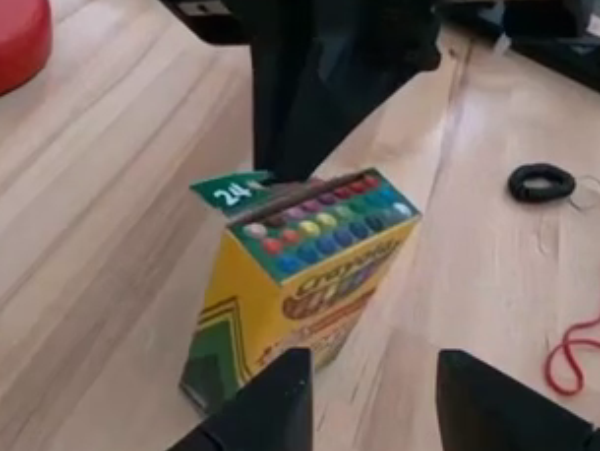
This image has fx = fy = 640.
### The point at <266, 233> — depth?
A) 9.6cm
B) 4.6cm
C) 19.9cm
C)

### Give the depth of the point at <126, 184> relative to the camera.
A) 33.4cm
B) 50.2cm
A)

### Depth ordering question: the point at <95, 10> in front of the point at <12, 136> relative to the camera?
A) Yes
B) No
B)

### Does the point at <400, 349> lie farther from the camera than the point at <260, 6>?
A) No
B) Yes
B)

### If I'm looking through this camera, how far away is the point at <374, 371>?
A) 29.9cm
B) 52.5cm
A)

